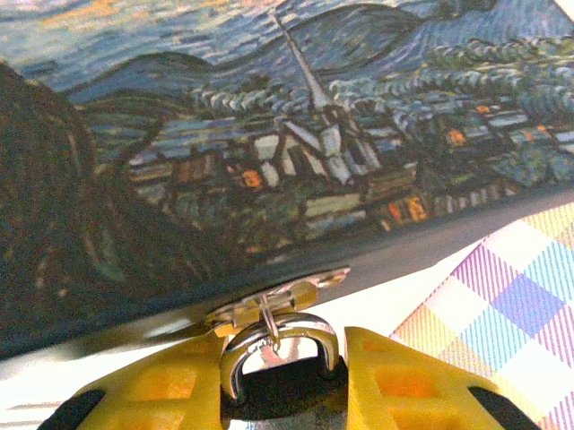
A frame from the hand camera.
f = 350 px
depth reading for the spot at pixel (466, 268) - 74 cm
range to the spot at pixel (212, 383) - 6 cm
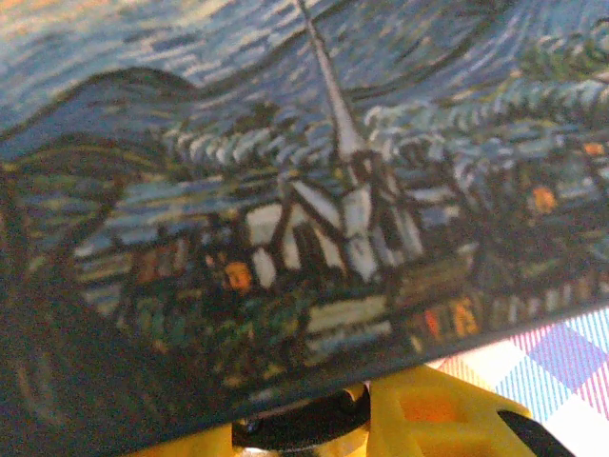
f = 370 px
depth reading for the spot at pixel (431, 427) - 6 cm
range to the spot at pixel (586, 425) - 60 cm
